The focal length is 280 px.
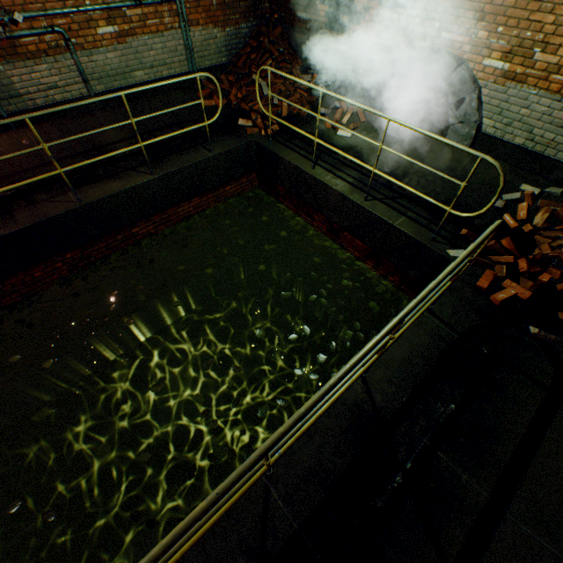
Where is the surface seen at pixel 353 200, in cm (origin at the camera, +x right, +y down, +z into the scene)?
(121, -138, 477)

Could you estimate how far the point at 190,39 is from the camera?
19.8ft

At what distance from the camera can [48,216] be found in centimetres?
439

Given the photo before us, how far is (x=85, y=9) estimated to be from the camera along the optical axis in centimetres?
480

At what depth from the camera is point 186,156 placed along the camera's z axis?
5.55m

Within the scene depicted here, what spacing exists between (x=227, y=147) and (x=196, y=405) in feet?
21.0

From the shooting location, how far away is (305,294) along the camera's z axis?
26.5 feet

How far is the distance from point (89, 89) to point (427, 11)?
6196 millimetres

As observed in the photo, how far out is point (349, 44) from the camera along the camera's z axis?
18.9ft

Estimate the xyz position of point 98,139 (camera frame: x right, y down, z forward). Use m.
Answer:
(-3.58, -2.79, 5.52)

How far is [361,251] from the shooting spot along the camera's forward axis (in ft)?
17.6

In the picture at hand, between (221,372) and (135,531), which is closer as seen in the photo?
(135,531)

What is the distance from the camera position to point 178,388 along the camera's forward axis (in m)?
7.65

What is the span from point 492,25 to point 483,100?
94 cm

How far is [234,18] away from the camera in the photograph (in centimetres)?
644

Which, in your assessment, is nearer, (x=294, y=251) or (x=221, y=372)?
(x=294, y=251)

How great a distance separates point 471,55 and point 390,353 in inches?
192

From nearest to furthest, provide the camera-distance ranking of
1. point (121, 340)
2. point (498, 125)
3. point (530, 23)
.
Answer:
point (530, 23)
point (498, 125)
point (121, 340)

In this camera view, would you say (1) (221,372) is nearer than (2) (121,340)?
No

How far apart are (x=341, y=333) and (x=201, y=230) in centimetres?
452

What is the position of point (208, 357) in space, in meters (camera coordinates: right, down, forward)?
(-2.12, 2.20, 8.12)

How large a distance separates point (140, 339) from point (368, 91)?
26.3 feet

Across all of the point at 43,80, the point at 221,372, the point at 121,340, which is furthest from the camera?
the point at 221,372
